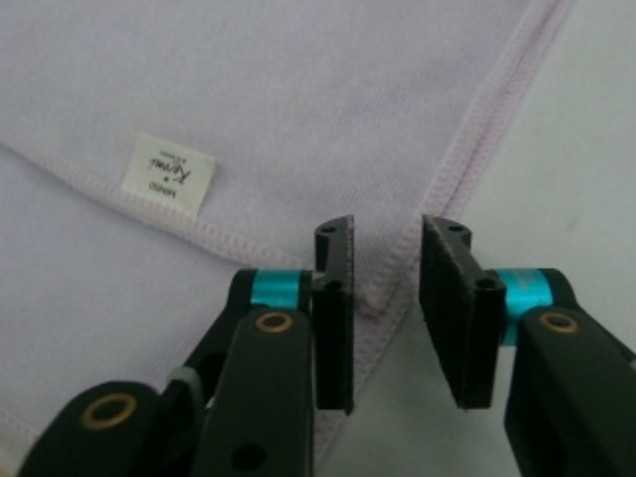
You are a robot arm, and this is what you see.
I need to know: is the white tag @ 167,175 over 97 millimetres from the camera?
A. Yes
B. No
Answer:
A
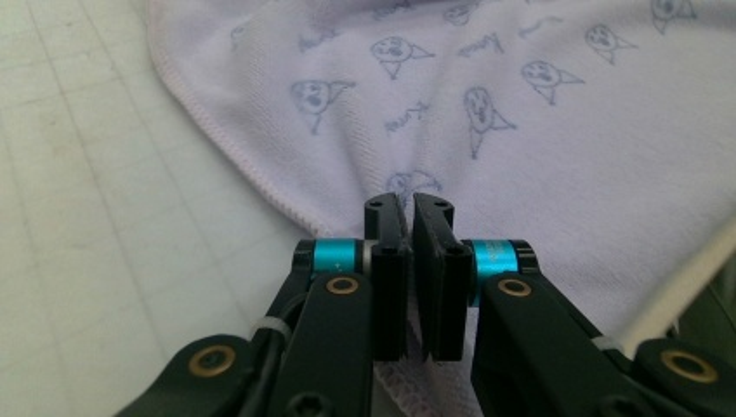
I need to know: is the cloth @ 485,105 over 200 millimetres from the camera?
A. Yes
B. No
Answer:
B
